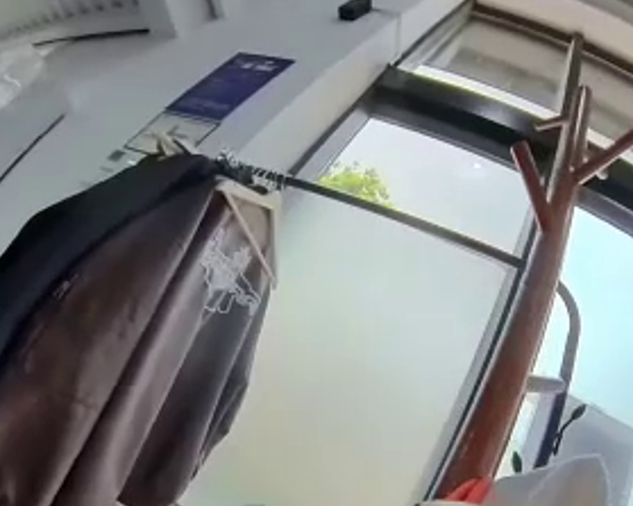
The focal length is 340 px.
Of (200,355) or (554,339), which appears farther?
(554,339)

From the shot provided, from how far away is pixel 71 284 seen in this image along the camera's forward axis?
43.0 centimetres

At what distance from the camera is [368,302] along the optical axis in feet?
3.645

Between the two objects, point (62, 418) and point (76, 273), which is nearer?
point (62, 418)

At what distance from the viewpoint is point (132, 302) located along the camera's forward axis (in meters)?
0.475

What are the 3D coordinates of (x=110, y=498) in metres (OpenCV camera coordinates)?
(-0.340, 0.365, 0.408)

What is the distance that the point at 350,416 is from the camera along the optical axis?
2.949 feet

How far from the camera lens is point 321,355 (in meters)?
1.019

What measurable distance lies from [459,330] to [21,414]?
1.094 meters

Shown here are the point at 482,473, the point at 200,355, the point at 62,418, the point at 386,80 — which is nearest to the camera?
the point at 482,473

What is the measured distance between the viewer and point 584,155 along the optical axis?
1.329ft

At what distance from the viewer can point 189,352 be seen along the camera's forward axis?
2.367 feet

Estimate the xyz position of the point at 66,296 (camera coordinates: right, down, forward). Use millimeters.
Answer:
(-344, 43, 421)

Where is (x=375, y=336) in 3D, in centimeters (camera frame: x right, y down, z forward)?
(18.4, 25.8, 103.7)

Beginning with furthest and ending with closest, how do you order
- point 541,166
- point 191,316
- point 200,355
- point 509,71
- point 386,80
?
point 509,71 → point 386,80 → point 541,166 → point 200,355 → point 191,316

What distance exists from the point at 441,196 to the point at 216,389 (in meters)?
1.120

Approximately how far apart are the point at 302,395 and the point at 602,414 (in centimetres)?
96.7

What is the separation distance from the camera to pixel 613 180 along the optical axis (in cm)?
126.5

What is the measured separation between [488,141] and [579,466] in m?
1.644

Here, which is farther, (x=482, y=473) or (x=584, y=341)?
(x=584, y=341)

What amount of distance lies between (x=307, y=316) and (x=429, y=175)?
2.692 feet

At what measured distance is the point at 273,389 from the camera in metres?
0.970

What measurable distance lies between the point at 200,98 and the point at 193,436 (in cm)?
115.7
